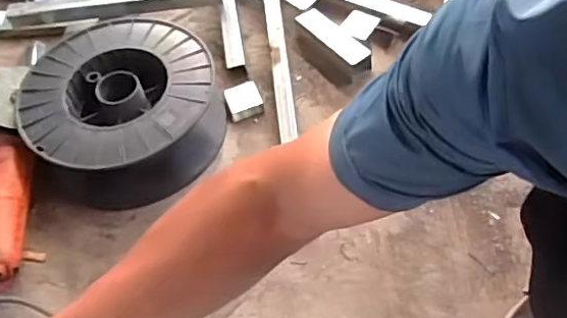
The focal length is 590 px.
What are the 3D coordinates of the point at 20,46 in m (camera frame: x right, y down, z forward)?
(-0.465, -0.202, 1.070)

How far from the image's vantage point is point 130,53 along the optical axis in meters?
0.858

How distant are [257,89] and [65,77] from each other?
274mm

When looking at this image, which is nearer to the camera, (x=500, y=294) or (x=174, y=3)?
(x=500, y=294)

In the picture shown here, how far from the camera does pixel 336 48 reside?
92.8 cm

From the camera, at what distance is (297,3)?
0.992 m

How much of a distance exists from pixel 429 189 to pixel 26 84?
2.229 feet

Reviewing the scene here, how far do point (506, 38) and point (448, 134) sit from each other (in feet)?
0.249

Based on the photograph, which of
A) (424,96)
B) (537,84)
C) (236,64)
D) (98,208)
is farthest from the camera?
(236,64)

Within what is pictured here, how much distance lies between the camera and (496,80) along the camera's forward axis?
255 millimetres

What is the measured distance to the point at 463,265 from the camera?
72.8cm

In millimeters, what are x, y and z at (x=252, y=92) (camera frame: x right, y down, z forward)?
(-47, -104, 913)

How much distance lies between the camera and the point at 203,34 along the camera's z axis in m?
1.036

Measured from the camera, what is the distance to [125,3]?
98.5cm

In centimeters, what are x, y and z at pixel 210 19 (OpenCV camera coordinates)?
(-13.0, -25.0, 105.4)

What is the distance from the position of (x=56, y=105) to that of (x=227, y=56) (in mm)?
295

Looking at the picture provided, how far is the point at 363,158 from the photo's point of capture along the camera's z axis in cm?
35.4

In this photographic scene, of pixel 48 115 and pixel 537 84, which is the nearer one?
pixel 537 84

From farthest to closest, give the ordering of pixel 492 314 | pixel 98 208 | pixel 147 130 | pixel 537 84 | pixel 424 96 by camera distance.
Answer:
pixel 98 208
pixel 147 130
pixel 492 314
pixel 424 96
pixel 537 84

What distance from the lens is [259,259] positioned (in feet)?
1.521

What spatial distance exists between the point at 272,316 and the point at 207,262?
29.0 centimetres

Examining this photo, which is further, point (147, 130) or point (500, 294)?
point (147, 130)

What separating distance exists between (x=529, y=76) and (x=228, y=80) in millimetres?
725
